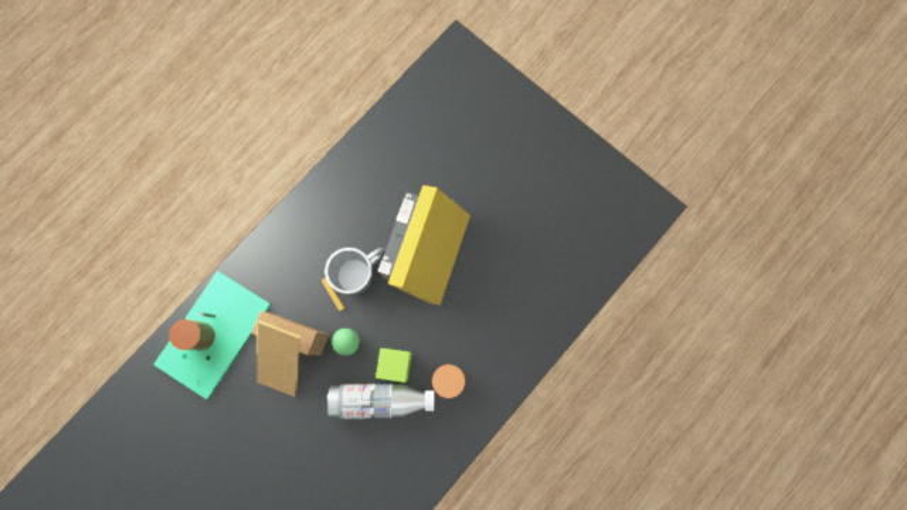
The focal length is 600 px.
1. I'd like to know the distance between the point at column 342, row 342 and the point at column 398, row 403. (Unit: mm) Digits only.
131
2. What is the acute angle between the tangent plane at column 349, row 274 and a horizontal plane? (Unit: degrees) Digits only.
1
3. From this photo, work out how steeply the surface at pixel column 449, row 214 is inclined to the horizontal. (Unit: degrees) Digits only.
61
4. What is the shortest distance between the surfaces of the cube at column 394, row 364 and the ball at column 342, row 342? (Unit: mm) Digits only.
39
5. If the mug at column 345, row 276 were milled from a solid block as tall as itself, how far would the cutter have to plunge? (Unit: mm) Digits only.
59
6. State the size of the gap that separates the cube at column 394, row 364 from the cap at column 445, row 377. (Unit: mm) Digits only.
41
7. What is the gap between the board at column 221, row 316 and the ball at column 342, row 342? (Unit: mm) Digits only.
123
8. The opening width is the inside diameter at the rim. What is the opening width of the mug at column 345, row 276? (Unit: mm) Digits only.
66
